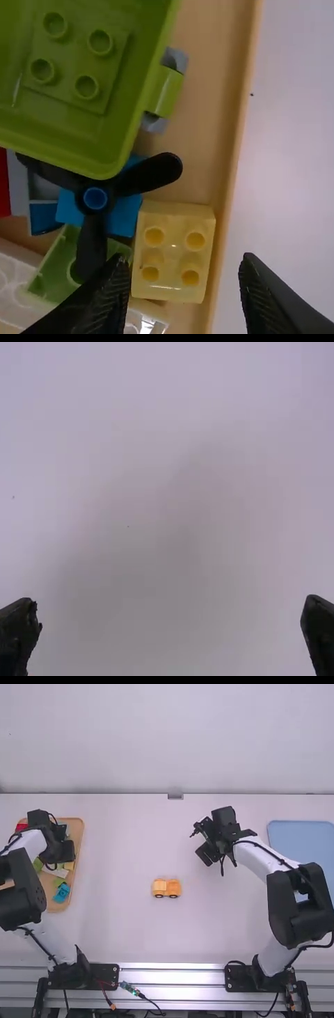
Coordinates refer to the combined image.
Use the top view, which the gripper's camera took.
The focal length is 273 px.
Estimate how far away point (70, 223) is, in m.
0.108
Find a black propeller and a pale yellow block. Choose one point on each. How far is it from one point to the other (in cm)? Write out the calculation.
Black propeller: pixel (145, 176), depth: about 9.9 cm
Pale yellow block: pixel (175, 252), depth: about 11.4 cm
Offset across the image: about 3.4 cm
Depth offset = 11.4 - 9.9 = 1.5 cm
Distance = sqrt(offset across the image^2 + depth offset^2) = sqrt(3.4^2 + 1.5^2) = 3.7 cm
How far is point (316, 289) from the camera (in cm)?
14.2
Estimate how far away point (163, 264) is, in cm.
11.4
